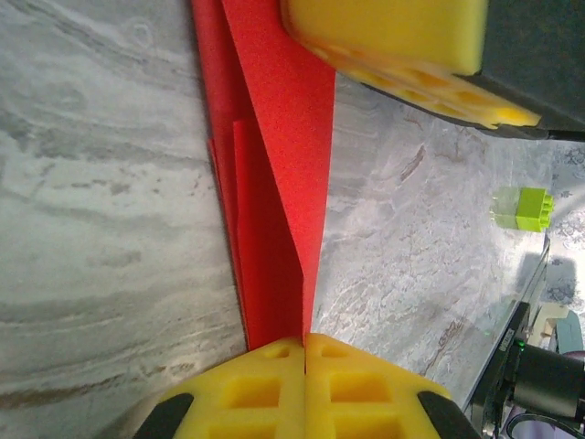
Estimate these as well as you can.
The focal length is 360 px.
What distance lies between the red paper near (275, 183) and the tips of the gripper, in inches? 1.8 inches.
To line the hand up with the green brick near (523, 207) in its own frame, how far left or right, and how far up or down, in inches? 8.1 inches right; 2.3 inches down.
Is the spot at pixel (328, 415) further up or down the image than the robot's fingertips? Down.
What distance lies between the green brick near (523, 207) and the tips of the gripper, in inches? 12.5 inches.
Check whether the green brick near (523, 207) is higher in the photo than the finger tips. Yes.
